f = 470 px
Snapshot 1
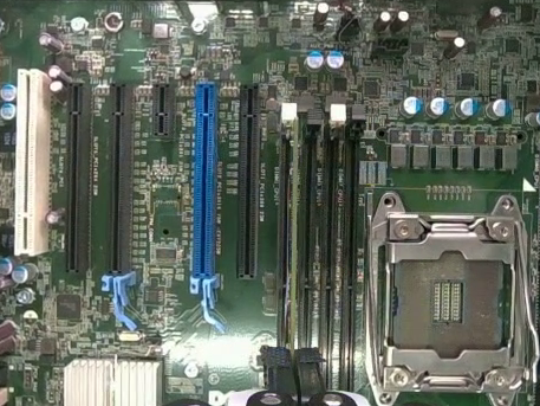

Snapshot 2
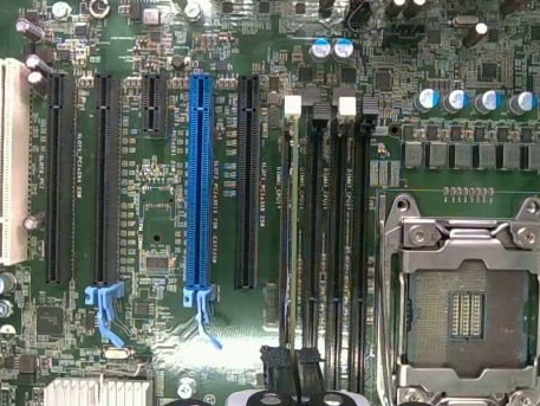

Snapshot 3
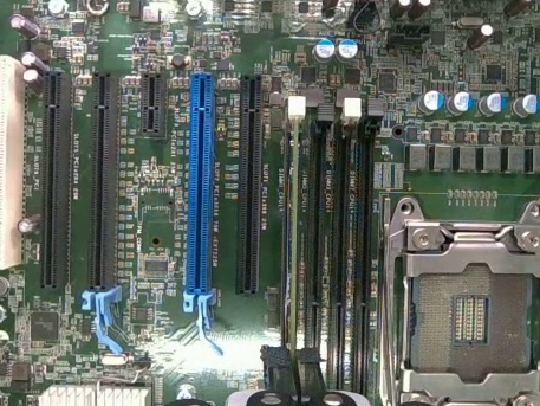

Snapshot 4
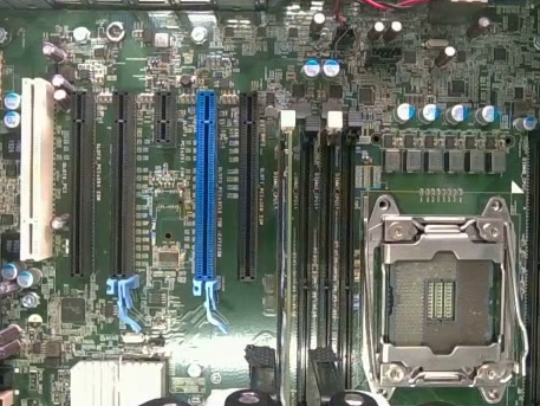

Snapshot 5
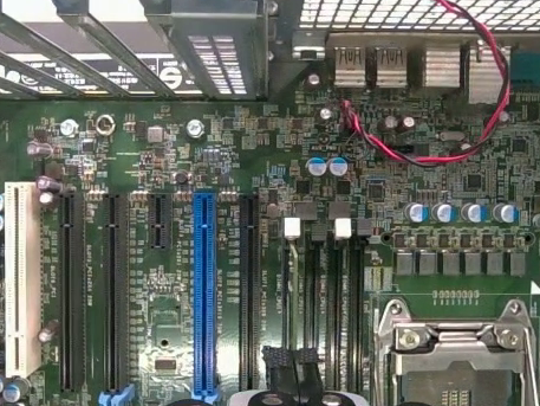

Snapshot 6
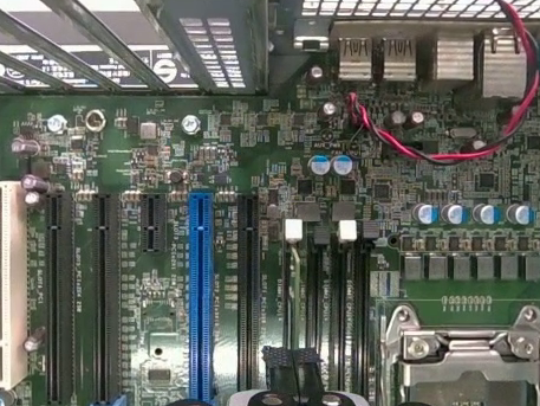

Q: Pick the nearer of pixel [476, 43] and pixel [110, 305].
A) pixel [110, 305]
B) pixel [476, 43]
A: B)
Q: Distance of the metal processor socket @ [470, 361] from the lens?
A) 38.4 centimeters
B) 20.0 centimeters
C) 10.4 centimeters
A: B)
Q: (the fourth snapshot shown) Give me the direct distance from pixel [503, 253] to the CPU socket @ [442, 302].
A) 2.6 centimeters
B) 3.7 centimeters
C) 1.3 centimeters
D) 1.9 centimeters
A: B)
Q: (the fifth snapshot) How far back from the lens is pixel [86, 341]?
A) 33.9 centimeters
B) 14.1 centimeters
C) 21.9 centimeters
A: C)
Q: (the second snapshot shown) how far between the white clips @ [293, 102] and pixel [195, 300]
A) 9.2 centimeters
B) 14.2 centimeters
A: A)
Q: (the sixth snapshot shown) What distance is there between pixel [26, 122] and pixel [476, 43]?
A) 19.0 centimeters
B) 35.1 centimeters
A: A)
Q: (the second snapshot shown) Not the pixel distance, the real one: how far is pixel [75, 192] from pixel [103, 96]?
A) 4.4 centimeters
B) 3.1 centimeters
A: A)
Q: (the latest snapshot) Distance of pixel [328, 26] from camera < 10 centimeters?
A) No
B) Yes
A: A)
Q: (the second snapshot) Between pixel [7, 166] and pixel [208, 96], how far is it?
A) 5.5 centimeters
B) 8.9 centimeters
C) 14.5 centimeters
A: B)
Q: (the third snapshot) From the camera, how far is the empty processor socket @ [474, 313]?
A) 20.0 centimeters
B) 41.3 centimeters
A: A)
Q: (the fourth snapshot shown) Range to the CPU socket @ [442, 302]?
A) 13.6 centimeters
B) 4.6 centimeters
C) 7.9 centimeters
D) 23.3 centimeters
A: D)
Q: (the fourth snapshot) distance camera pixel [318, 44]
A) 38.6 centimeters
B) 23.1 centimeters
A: B)
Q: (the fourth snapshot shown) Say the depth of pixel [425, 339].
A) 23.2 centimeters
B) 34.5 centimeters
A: A)
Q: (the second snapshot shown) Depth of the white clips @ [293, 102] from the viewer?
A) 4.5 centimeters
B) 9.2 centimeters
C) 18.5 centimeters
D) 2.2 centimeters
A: C)
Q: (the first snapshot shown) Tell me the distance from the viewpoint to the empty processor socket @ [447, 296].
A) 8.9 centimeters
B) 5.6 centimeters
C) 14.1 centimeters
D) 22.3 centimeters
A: D)
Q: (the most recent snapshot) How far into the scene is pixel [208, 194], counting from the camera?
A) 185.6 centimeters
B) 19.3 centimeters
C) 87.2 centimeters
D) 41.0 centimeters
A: B)
